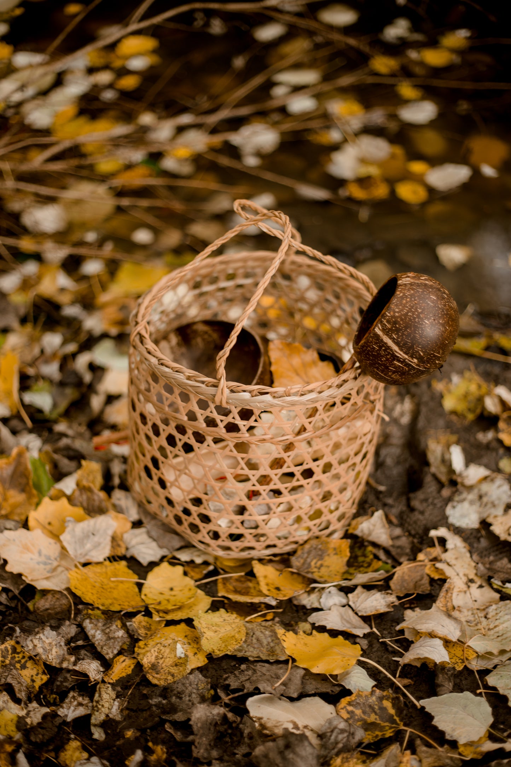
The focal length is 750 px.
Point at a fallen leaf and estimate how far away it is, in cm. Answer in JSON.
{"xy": [462, 579], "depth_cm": 70.4}
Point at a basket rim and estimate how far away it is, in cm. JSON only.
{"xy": [237, 387], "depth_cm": 62.3}
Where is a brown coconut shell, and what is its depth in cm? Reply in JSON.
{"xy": [406, 330], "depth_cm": 60.9}
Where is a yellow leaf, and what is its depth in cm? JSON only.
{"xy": [319, 651], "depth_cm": 63.6}
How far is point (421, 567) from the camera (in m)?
0.705
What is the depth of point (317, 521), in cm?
70.7
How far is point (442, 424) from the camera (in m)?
0.860
